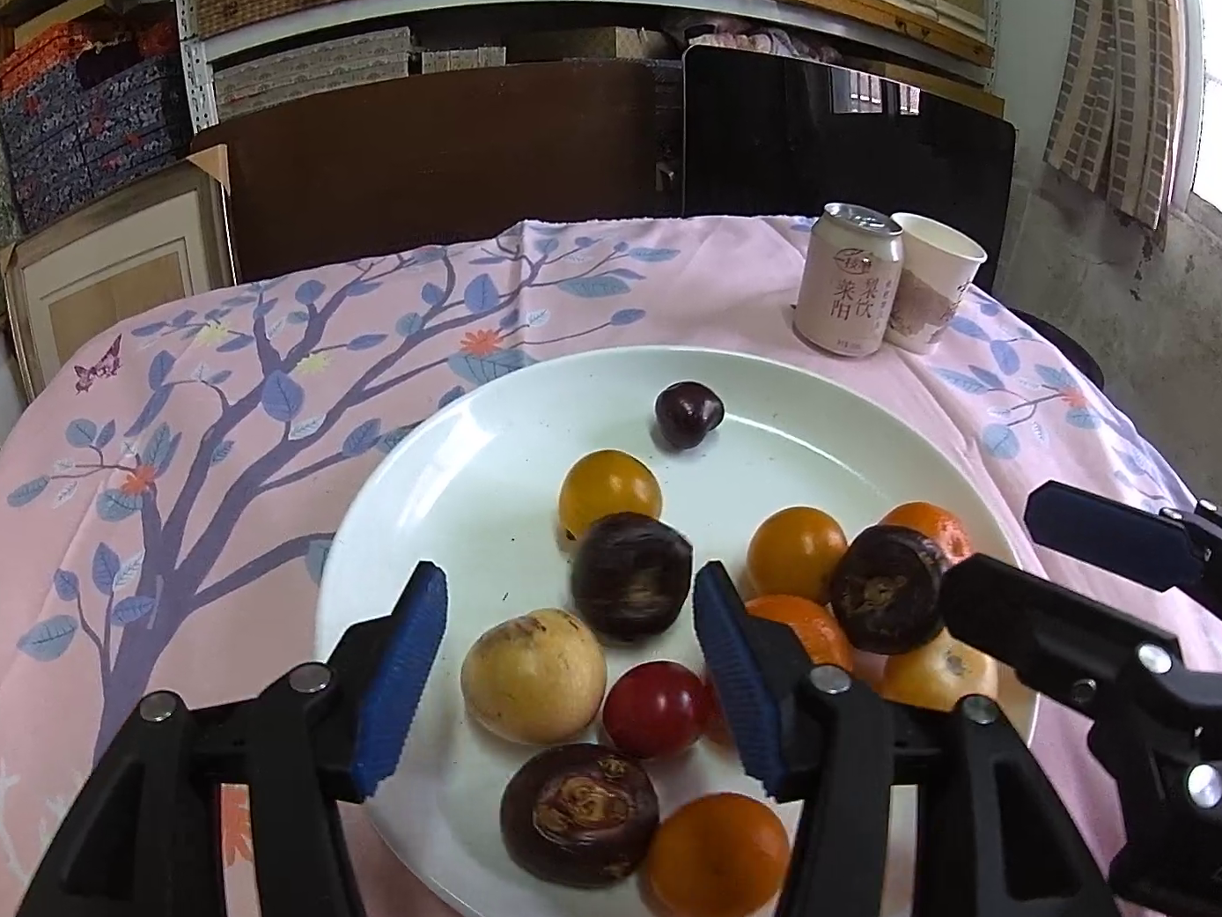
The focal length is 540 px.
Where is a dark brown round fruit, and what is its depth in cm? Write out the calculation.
Position in the image: (631, 576)
Endpoints: (627, 642), (633, 512)
Size in pixels = √((633 - 627)² + (642 - 512)²) = 130 px
Actual size ≈ 4.1 cm
Depth = focal length · actual size / size in pixels = 540 · 4.1 / 130 = 17.0 cm
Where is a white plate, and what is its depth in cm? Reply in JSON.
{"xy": [488, 476], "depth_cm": 22.4}
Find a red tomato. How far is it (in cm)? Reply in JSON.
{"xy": [655, 707], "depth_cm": 13.2}
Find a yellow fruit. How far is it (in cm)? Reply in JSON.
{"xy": [533, 674], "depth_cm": 13.1}
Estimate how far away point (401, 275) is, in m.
0.392
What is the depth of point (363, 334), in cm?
33.8
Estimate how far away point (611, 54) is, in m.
0.858
